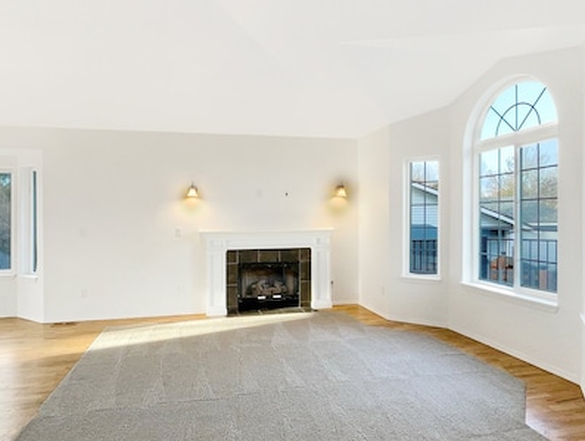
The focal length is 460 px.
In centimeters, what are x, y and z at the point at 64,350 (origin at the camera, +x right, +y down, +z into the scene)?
(-229, 131, 453)

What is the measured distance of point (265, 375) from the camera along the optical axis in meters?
3.73

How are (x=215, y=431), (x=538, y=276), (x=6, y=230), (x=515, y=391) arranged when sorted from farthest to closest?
(x=6, y=230)
(x=538, y=276)
(x=515, y=391)
(x=215, y=431)

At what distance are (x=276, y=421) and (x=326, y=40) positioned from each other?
3108mm

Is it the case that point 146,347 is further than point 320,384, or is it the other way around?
point 146,347

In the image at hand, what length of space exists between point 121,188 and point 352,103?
3.15m

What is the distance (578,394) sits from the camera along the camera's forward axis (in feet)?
10.8

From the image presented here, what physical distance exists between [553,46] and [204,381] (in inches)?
155

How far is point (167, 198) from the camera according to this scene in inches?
243

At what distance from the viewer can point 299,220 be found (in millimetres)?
6608

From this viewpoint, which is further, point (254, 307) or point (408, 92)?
point (254, 307)

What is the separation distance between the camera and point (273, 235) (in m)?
6.35

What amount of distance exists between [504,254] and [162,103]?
13.8ft

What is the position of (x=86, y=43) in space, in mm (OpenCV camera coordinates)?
(-1978, -1687, 4452)

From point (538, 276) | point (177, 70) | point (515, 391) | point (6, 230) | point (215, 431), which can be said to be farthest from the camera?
point (6, 230)

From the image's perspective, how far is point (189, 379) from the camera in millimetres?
3643

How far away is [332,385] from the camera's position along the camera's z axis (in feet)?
11.4

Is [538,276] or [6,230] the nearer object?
[538,276]

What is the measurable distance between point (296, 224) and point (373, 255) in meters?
1.17

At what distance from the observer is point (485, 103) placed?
4.81 meters

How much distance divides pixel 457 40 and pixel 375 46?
689 millimetres

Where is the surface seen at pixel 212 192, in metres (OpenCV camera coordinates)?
(-1.10, -0.38, 6.31)

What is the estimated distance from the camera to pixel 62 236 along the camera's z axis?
228 inches
